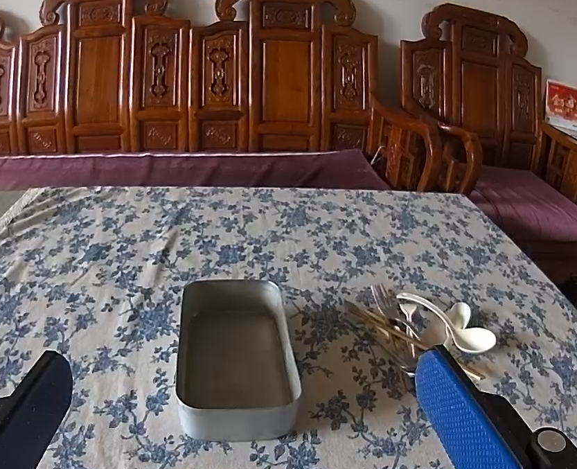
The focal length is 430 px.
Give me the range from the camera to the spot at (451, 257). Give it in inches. 29.6in.
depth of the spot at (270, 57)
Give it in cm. 147.5cm.
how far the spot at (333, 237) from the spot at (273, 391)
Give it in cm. 37.5cm.
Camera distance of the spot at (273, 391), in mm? 456mm.
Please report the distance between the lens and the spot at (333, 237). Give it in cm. 77.6cm.
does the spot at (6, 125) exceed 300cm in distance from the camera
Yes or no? No.
